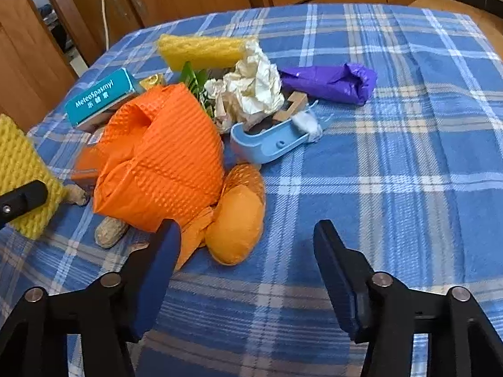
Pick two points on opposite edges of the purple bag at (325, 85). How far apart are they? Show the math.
Actual span ≈ 2.5 cm
Edges: (324, 100), (328, 65)
Span in pixels = √((328 - 324)² + (100 - 65)²) = 35 px
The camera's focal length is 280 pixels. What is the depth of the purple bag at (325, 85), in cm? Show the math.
Depth = focal length · actual span / span in pixels = 280 · 2.5 / 35 = 20.0 cm
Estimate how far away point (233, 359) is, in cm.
10.6
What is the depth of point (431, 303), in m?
0.063
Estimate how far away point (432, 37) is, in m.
0.229
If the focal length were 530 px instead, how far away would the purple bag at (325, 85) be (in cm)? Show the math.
Depth = focal length · actual span / span in pixels = 530 · 2.5 / 35 = 37.9 cm
